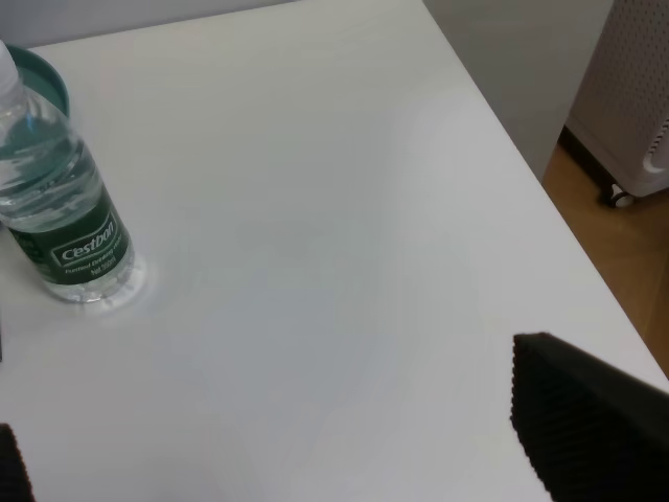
[INFO] measured distance point (48, 484) to point (135, 351) (cm): 9.0
[INFO] Euclidean distance point (33, 457) to point (304, 409) (cm): 15.7
[INFO] camera depth of point (104, 306) (cm): 43.1
[INFO] which nearer point (135, 351) or point (48, 484): point (48, 484)
[INFO] distance from camera to point (283, 429) (cm): 37.8
